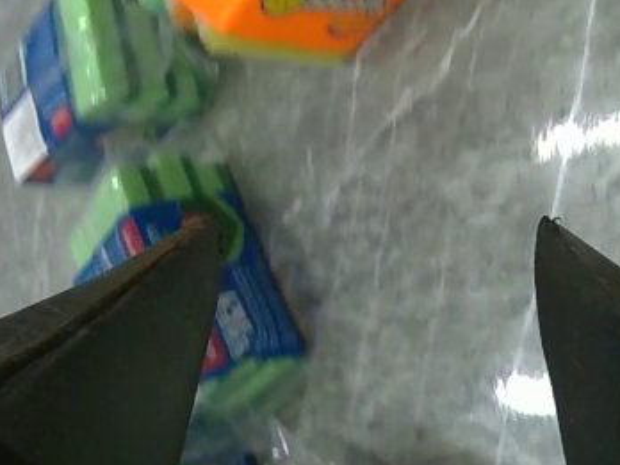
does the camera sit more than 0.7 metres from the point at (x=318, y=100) No
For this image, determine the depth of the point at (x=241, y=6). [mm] 246 millimetres
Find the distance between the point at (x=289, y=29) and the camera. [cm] 26.7 centimetres
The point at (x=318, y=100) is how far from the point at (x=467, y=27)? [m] 0.089 metres
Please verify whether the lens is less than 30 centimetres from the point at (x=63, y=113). No
